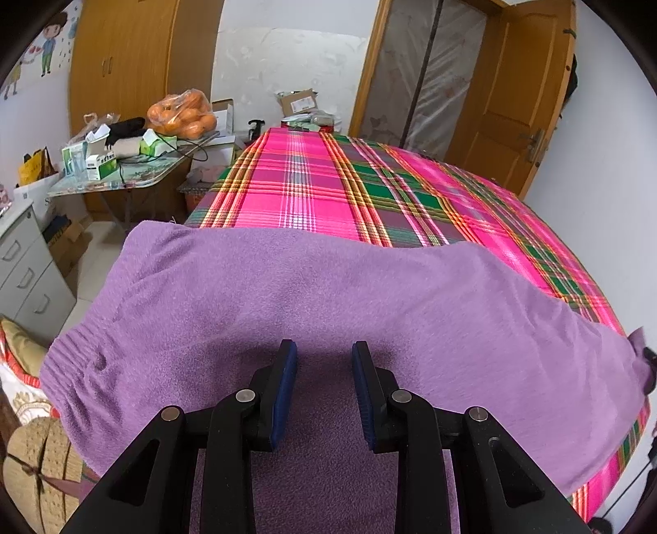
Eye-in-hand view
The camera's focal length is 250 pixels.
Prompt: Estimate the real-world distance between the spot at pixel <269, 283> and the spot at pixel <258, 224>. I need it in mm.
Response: About 90 millimetres, straight-line.

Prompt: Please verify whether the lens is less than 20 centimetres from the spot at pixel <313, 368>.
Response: yes

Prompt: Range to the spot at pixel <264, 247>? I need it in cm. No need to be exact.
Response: It's 17 centimetres away.

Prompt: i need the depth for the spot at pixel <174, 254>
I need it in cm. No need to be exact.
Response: 14 centimetres, roughly.

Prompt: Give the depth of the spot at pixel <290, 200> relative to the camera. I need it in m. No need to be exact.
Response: 0.25 metres from the camera.

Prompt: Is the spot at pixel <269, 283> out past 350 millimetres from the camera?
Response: no

